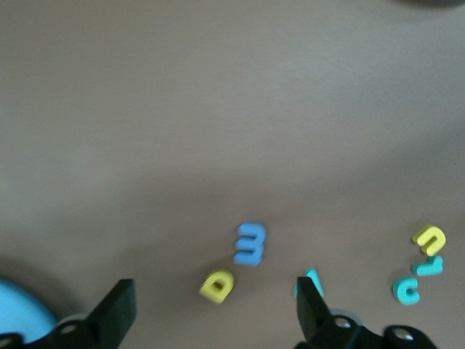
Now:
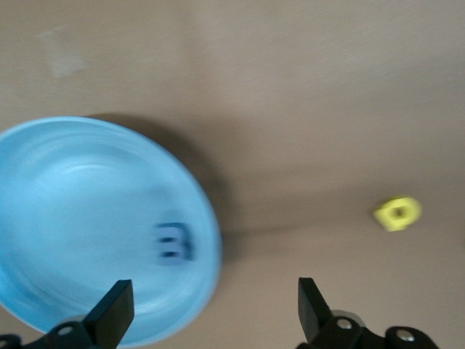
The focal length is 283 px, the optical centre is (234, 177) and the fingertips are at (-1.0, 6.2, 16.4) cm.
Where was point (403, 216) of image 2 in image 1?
[222, 288]
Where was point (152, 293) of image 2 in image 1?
out of view
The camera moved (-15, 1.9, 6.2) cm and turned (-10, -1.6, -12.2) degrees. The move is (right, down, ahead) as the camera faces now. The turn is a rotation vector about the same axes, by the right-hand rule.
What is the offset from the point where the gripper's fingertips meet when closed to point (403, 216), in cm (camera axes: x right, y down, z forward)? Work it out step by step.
In image 1: (222, 288)
Lens distortion: small
With the camera's turn undone = (222, 288) rotated by (10, 1.6, 12.2) degrees = (213, 230)
Shift in x = 213 - 403 = -190 px
Pixels from centre = 213 - 234 = -21 px
Depth = (focal length * move right - pixels from centre * move ahead) / shift = (283 * (-15) - (-21) * 6.2) / (-190) = (-4245 - (-130.2)) / (-190) = -4114.8 / (-190) = 21.7 cm
Right of the camera = (x - centre x) * depth / focal length = (403 - 234) * 21.7 / 283 = 13.0 cm
Down from the camera = (y - centre y) * depth / focal length = (216 - 177) * 21.7 / 283 = 3.0 cm
Offset = (right, down, depth) - fingertips = (13.0, 3.0, 21.7) - (-1.0, 6.2, 16.4) = (14.0, -3.2, 5.3) cm
Between the fingers? no
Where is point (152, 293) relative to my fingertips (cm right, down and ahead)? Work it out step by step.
In image 1: out of view, so can't triangulate
Depth by eye ≈ 24.6 cm
Right of the camera = (x - centre x) * depth / focal length = (152 - 234) * 24.6 / 283 = -7.1 cm
Down from the camera = (y - centre y) * depth / focal length = (293 - 177) * 24.6 / 283 = 10.1 cm
Offset = (right, down, depth) - fingertips = (-7.1, 10.1, 24.6) - (-1.0, 6.2, 16.4) = (-6.1, 3.9, 8.2) cm
Between the fingers? no
